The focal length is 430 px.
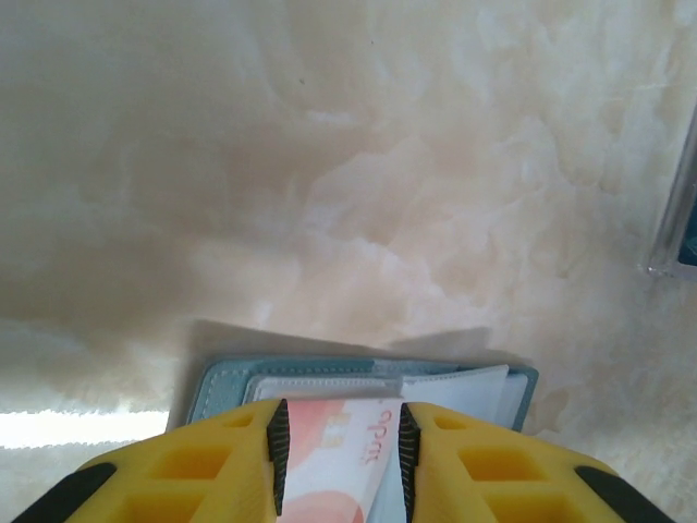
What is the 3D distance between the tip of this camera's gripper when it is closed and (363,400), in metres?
0.04

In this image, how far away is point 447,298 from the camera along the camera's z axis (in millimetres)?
159

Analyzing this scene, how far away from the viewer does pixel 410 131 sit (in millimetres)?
131

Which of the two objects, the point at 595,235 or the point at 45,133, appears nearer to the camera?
the point at 45,133

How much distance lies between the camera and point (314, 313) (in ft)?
0.42

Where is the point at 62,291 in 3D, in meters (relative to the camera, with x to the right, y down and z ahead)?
(-0.061, 0.006, 0.093)

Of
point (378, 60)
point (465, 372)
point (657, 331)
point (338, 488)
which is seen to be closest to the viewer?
point (378, 60)

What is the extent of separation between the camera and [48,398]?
9.7cm

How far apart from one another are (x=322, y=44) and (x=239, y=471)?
99mm

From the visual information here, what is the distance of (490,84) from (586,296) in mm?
126

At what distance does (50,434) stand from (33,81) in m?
0.08

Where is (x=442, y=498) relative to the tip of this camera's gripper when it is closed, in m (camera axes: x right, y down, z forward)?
(0.013, -0.002, -0.035)

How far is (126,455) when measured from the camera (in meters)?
0.07

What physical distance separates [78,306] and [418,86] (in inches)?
4.28

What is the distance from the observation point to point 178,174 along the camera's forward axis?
9.9cm

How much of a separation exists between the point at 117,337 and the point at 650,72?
23.8 centimetres

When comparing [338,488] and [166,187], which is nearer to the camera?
[166,187]

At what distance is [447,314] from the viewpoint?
0.16 m

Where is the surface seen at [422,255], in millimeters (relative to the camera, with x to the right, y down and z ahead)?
(28, -3, 146)

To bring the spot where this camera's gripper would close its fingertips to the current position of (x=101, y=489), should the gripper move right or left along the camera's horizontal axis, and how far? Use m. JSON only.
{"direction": "left", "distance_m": 0.033}

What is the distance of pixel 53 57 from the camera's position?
82 millimetres

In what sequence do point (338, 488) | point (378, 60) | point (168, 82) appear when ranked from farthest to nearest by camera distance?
point (338, 488), point (378, 60), point (168, 82)

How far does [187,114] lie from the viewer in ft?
0.32

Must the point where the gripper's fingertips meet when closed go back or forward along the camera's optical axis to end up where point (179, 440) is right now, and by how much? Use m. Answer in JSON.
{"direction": "back", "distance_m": 0.023}

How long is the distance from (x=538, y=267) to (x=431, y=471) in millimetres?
142

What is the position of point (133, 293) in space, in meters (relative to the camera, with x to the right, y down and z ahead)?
(-0.049, 0.007, 0.101)

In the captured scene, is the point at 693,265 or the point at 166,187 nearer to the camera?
the point at 166,187
